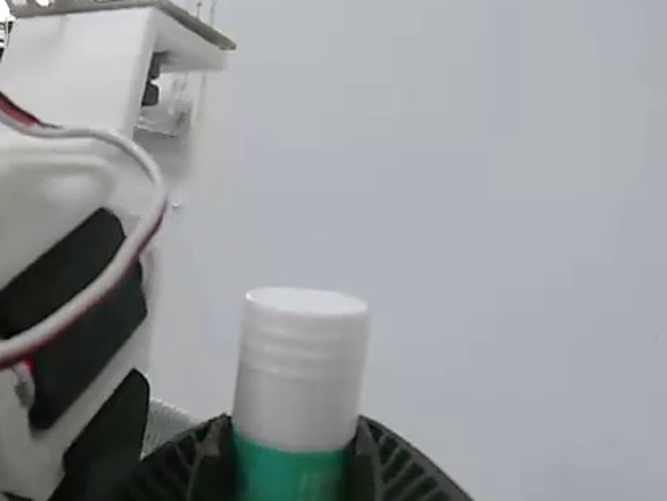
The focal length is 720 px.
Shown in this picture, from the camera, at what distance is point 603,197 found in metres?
0.391

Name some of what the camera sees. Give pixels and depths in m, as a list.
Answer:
- glue stick [288, 465]: 0.113 m

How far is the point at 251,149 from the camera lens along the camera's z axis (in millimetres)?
548

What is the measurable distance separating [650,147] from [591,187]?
0.035 meters

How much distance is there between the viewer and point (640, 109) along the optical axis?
0.379 metres

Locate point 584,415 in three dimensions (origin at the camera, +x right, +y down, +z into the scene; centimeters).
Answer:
(14.0, 9.2, 39.9)

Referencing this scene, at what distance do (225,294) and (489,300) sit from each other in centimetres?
22.3

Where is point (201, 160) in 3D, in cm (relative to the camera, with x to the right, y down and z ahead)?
(-10.5, -7.2, 58.0)

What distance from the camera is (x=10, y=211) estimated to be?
0.107m

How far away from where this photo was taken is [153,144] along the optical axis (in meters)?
0.616

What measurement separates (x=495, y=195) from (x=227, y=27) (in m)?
0.260

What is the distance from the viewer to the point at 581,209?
1.305ft

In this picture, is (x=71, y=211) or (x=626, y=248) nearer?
(x=71, y=211)

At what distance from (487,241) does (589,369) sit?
94 mm

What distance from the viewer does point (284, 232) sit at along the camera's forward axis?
528 mm

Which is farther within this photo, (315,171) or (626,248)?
(315,171)

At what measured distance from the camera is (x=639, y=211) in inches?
14.96
